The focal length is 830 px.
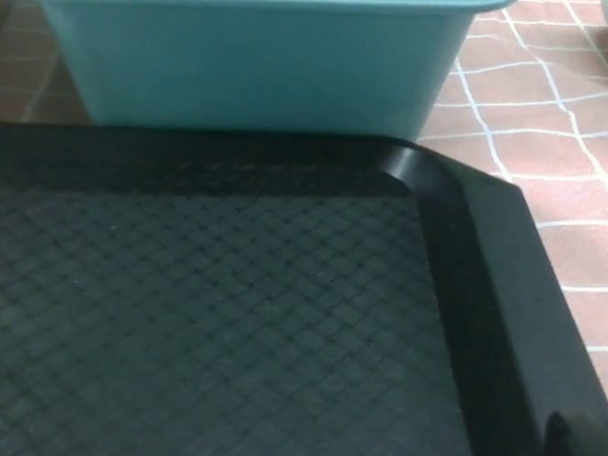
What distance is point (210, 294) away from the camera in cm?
33.5

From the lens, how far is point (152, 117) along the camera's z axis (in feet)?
1.36

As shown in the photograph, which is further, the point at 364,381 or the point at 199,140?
the point at 199,140

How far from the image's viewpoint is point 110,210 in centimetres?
37.3

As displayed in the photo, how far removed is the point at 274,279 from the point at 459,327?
7.8 cm

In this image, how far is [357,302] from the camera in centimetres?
33.7

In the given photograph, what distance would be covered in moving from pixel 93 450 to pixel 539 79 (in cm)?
36.2

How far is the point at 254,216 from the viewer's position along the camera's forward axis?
0.38 meters

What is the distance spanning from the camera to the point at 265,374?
0.30 m

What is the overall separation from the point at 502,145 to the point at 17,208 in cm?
24.7

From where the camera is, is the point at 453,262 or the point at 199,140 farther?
the point at 199,140

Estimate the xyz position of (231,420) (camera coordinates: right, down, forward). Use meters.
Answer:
(-0.025, 0.067, 0.287)

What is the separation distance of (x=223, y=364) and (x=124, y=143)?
0.14 metres

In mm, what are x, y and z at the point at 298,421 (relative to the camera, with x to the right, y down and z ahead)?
(-2, 67, 288)

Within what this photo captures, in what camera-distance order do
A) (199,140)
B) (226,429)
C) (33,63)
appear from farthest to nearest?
(33,63) → (199,140) → (226,429)

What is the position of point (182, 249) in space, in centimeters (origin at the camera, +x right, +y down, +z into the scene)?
(-5.2, 0.9, 35.5)

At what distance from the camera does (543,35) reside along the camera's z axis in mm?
578

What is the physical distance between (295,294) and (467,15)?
0.481 ft

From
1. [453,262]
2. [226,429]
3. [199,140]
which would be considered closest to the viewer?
[226,429]

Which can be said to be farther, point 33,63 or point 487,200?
point 33,63

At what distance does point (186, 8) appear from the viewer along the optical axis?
359 millimetres

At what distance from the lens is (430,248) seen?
36.4 centimetres

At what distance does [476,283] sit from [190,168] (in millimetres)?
153
